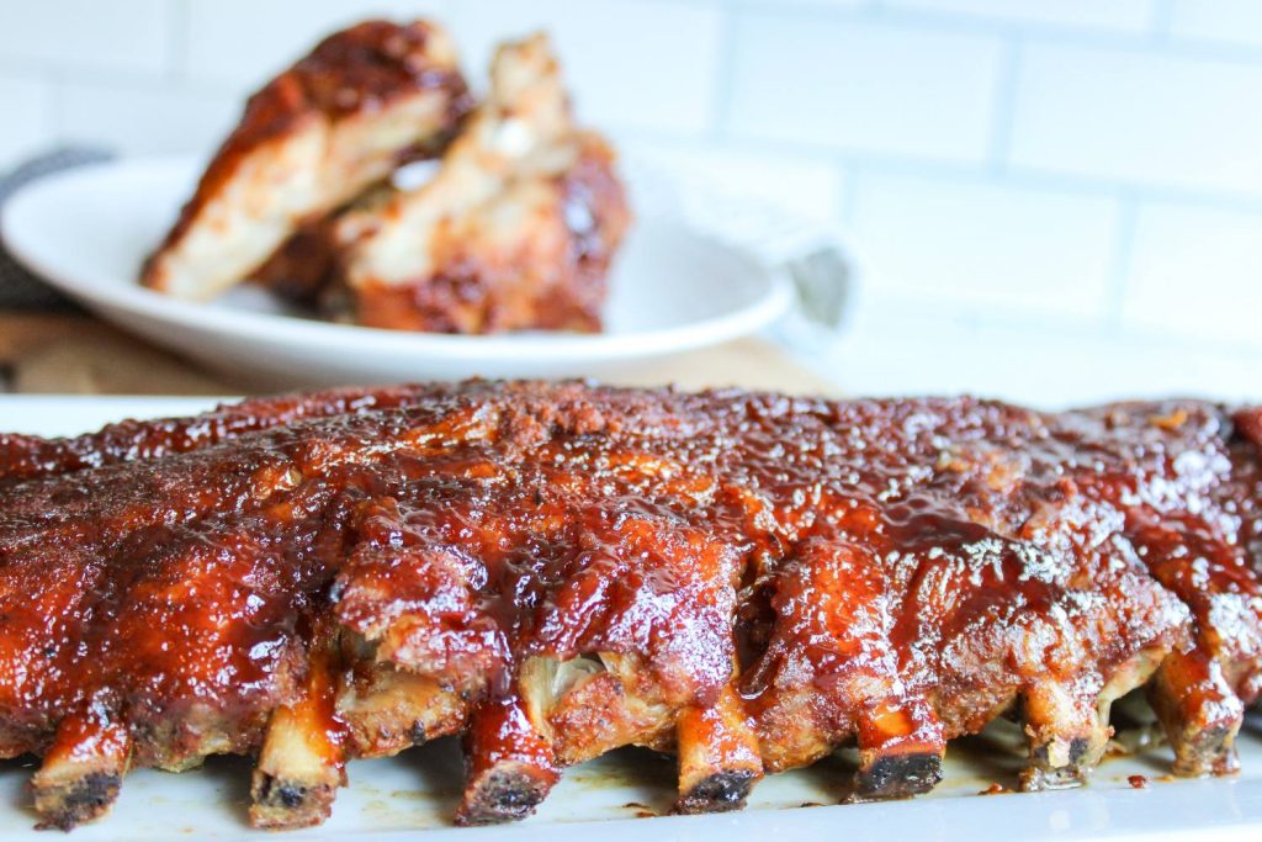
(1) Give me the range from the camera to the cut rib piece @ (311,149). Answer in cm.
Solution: 53.3 centimetres.
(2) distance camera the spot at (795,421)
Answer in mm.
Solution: 403 millimetres.
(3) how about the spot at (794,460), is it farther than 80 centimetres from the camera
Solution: No.
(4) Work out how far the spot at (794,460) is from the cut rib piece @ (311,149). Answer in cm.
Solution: 19.5 centimetres.
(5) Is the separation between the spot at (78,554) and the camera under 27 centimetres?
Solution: No.
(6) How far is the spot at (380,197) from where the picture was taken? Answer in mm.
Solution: 549 millimetres.
